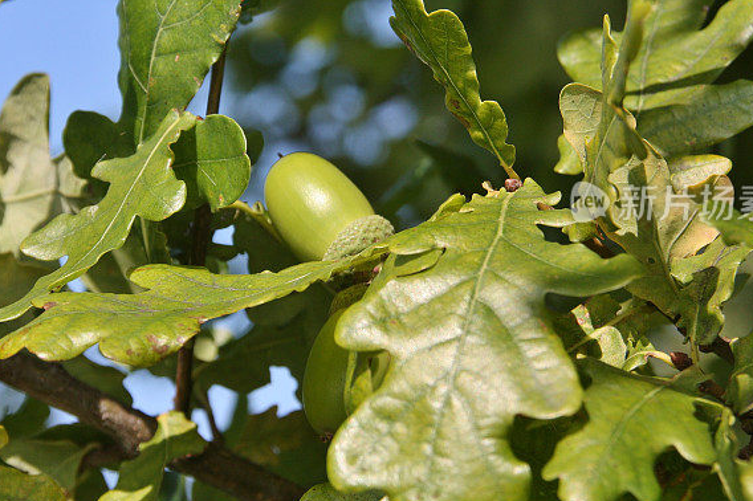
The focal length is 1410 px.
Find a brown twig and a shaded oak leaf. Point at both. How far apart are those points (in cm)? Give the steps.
Brown twig: at (198, 252), depth ≈ 31.2 cm
Shaded oak leaf: at (106, 216), depth ≈ 27.8 cm
Offset across the image ≈ 1.7 cm
Depth offset = 31.2 - 27.8 = 3.4 cm
Straight-line distance = √(offset across the image² + depth offset²) = √(1.7² + 3.4²) = 3.8 cm
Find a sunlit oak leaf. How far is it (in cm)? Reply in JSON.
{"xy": [153, 312], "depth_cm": 25.4}
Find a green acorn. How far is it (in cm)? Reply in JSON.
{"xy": [338, 371], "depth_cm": 26.7}
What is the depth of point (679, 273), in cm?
26.1
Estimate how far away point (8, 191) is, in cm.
36.3
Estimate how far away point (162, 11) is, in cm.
29.6
